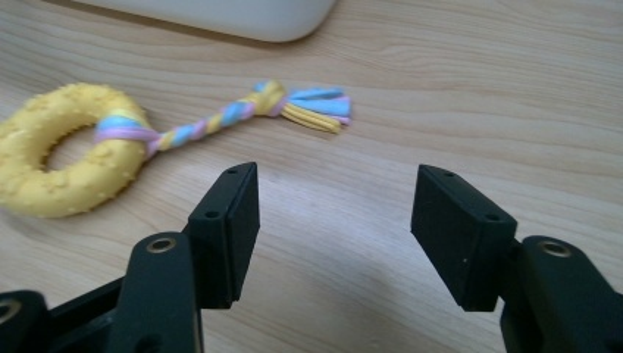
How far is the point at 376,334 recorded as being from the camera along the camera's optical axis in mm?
115

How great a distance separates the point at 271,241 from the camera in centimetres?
13.3

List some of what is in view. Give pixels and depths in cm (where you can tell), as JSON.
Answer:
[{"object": "yellow ring toy", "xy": [63, 158]}, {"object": "white bin", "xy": [221, 15], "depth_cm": 18.1}]

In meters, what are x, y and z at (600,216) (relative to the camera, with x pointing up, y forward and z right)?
(-0.018, 0.138, 0.126)

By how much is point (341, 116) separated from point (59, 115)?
0.442 feet

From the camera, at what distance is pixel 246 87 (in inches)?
7.07

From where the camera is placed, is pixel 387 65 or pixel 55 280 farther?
pixel 387 65

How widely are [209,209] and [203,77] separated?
134 millimetres

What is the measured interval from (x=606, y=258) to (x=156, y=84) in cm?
23.2

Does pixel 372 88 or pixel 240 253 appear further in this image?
pixel 372 88

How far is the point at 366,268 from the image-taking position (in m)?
0.127

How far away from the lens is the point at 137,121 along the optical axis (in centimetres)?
14.2

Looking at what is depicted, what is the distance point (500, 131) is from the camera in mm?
162

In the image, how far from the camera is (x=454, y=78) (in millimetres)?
181

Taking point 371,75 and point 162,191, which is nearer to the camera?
point 162,191

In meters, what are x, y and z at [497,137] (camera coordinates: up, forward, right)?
(0.019, 0.160, 0.094)

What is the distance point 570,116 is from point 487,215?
0.140m

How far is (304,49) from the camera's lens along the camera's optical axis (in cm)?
19.5
